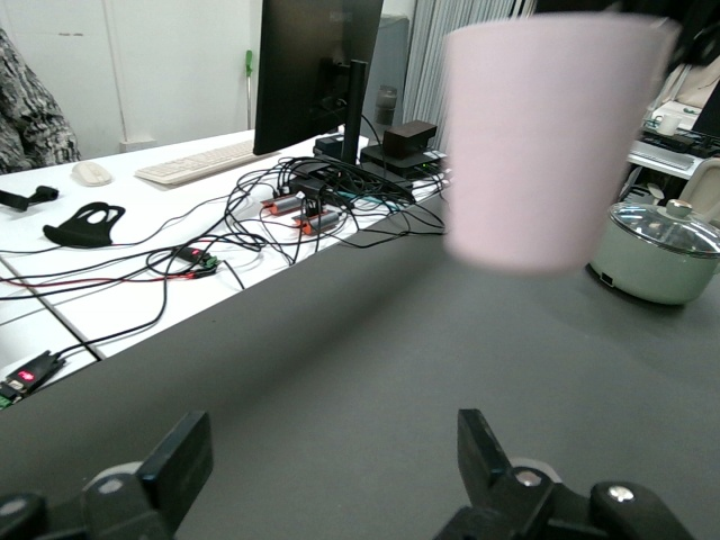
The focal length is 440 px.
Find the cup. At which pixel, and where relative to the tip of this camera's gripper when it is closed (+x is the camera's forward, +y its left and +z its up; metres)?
(551, 146), offset (-0.005, -0.079, 0.109)

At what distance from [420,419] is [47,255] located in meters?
0.703

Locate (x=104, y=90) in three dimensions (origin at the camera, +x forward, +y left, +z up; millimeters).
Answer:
(1992, 1197, 850)

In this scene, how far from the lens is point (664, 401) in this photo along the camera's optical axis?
26.92 inches

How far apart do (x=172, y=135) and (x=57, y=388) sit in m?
2.114

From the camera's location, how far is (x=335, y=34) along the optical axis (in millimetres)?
974

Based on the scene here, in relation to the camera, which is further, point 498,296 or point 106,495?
point 498,296

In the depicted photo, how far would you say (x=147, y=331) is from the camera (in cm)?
65.6

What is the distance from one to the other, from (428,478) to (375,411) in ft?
0.363

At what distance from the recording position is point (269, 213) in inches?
39.72

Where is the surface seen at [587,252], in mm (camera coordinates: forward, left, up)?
(179, -92, 9)

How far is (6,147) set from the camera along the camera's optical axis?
4.292ft

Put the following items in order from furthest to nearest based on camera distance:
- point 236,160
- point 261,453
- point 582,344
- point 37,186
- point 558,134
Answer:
1. point 236,160
2. point 37,186
3. point 582,344
4. point 261,453
5. point 558,134

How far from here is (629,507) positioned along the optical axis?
0.093m

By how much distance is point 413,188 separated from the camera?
1217mm

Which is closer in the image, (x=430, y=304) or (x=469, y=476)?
(x=469, y=476)

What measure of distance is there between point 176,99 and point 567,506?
8.539ft

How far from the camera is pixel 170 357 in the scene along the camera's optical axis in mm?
616
